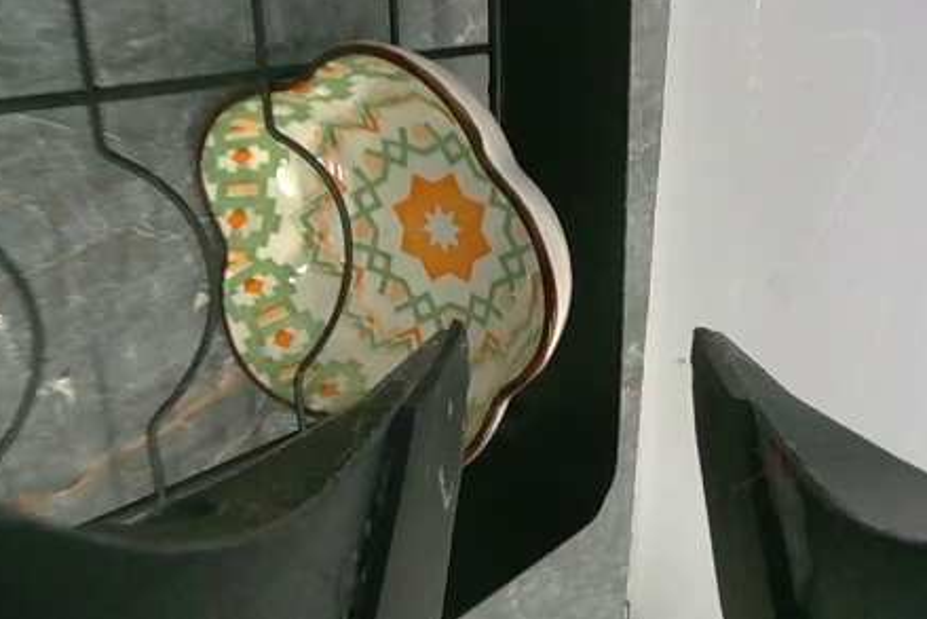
Centering the tool tip on the dish rack at pixel (554,39) calls for a sideways translation of 6 mm to the left.
The fingertips would draw even with the small scalloped patterned dish at pixel (393,239) after a forward move of 59 mm.
Measured against the claw, the small scalloped patterned dish at pixel (393,239) lies left.
The dish rack at pixel (554,39) lies ahead of the gripper tips, along the gripper axis, by 94 mm.
